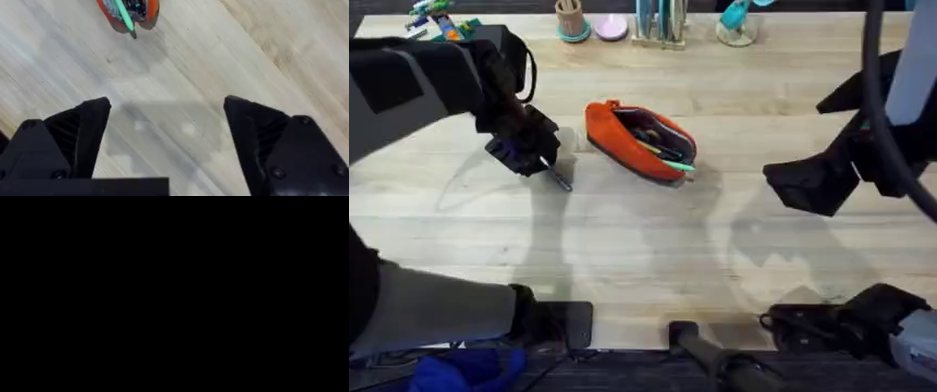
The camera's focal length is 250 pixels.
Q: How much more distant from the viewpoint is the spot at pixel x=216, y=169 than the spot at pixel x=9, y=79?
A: Around 63 mm.
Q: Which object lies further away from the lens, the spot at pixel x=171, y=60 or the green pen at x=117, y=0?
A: The spot at pixel x=171, y=60.
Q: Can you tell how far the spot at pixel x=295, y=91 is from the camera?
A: Around 467 mm.
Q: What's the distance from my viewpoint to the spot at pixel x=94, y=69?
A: Around 408 mm.
